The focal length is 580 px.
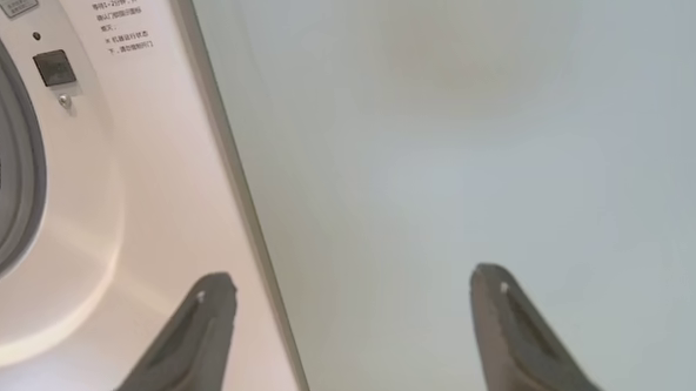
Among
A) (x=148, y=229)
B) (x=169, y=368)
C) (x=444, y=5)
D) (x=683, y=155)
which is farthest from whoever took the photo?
(x=148, y=229)

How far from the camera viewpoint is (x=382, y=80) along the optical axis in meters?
0.355

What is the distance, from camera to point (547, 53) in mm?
343

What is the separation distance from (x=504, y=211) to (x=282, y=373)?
0.240m

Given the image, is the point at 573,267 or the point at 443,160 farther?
the point at 573,267

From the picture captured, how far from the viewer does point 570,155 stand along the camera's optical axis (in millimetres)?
378

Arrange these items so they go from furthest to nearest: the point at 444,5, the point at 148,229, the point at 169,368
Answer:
the point at 148,229 > the point at 444,5 > the point at 169,368

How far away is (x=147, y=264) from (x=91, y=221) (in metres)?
0.054

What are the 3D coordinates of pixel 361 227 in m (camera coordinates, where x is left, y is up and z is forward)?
(-0.009, -0.024, 0.413)

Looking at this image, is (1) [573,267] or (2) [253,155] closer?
(2) [253,155]

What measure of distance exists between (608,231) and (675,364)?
165 millimetres

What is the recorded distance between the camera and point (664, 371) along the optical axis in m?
0.483

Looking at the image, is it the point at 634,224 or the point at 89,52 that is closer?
the point at 89,52

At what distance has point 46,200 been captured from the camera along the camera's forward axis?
431mm

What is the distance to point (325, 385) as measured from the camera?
0.501 metres

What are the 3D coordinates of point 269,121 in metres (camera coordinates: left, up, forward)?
(0.051, 0.046, 0.371)

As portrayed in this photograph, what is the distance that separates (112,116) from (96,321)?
0.189m

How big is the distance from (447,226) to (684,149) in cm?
16.4

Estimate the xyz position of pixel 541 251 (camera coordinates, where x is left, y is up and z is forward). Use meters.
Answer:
(-0.142, -0.043, 0.421)

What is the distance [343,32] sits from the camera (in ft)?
1.115

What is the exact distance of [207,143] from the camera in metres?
0.380

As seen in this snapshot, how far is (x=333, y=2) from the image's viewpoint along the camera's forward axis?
0.331 m

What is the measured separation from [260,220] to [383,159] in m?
0.100
